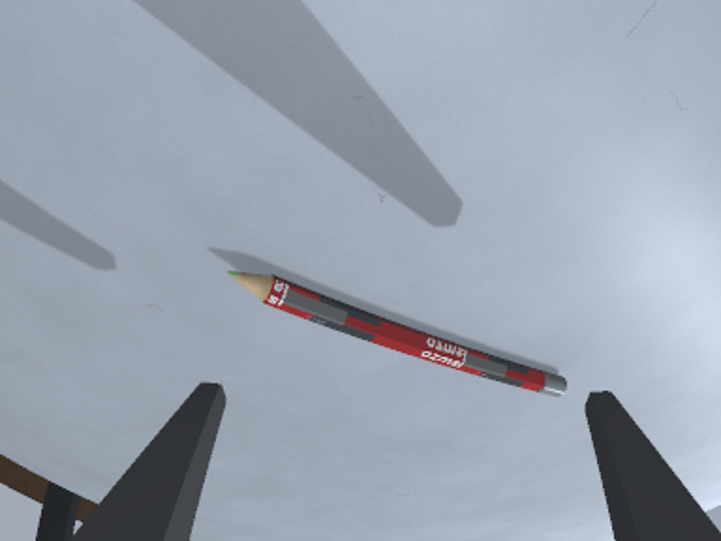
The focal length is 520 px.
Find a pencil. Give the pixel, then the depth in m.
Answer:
[395,333], 0.153 m

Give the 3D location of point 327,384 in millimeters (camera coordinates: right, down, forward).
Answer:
(-12, 41, 186)

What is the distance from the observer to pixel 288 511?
0.306 metres

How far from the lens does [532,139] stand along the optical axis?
112mm

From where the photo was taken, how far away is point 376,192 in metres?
0.122

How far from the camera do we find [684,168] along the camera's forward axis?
118 millimetres

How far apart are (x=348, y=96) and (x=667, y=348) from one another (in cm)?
16.6

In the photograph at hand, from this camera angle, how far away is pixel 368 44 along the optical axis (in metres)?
0.095

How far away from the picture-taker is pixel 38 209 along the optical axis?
125 mm

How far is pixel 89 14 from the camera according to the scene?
8.7cm

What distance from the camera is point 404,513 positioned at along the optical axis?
31.4 centimetres

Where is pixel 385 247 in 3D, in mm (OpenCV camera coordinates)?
(7, -6, 136)
